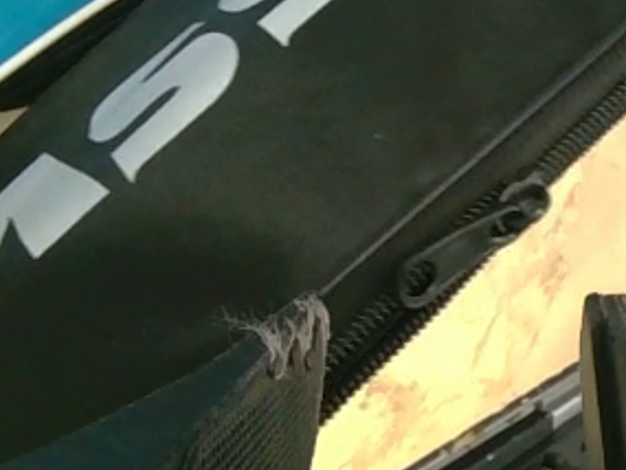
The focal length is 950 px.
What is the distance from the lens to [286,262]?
167 mm

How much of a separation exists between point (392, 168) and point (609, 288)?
16.87 inches

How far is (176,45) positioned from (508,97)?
0.290 feet

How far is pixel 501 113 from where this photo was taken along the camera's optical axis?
167 millimetres

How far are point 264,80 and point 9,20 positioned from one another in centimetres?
9.2

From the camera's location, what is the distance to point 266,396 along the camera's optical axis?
0.352 feet

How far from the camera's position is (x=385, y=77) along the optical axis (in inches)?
7.23

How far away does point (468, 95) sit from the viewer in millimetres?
173

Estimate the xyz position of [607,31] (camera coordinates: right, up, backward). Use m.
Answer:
(0.055, 0.038, -0.169)

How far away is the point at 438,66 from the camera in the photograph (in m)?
0.181

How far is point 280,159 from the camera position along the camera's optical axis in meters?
0.182

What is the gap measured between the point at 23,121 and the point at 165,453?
7.29 inches

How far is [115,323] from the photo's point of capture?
0.580 feet

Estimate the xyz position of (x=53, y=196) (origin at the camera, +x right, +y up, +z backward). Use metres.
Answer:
(-0.050, 0.008, -0.203)

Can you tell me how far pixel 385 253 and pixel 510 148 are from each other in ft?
0.095

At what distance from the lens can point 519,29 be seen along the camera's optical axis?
17.9 centimetres

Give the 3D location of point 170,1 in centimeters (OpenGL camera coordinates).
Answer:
(-3.5, 6.0, -25.2)
